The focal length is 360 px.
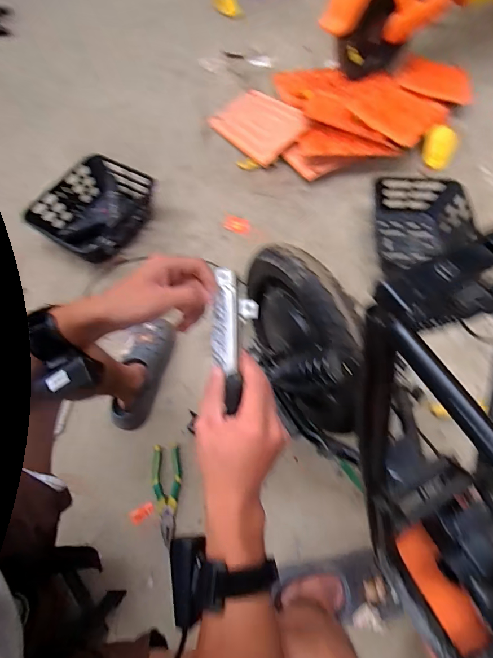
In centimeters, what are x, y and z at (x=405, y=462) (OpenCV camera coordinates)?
(24.1, 20.3, 54.2)

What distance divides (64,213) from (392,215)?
102.4 centimetres

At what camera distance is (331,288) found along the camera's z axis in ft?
1.789

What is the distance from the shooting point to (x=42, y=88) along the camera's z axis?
122.1 cm

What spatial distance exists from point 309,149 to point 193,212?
451mm

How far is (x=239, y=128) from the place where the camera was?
136.4 centimetres

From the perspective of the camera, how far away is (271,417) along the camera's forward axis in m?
0.315

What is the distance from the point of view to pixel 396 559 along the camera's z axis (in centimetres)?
47.2

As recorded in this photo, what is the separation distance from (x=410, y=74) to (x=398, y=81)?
48 mm

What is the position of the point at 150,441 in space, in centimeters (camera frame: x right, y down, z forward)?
(-22.4, 26.1, 83.1)

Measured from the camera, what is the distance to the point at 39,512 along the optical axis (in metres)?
0.427

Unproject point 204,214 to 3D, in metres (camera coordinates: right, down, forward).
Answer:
(-0.132, -0.359, 1.123)

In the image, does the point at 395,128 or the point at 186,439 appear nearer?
the point at 186,439

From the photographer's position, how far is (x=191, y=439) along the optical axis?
82.5 cm

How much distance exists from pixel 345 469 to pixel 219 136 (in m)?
1.301

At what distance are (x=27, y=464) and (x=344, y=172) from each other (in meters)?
1.162

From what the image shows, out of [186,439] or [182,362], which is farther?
[182,362]

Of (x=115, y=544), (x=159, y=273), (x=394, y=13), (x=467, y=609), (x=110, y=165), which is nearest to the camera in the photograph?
(x=159, y=273)

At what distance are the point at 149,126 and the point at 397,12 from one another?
3.105 ft

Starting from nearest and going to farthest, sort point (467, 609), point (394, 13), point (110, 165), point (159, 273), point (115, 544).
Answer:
point (159, 273)
point (467, 609)
point (115, 544)
point (110, 165)
point (394, 13)

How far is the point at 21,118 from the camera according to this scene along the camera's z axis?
127.7cm

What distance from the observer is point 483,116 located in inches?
48.79

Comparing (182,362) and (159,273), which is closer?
(159,273)
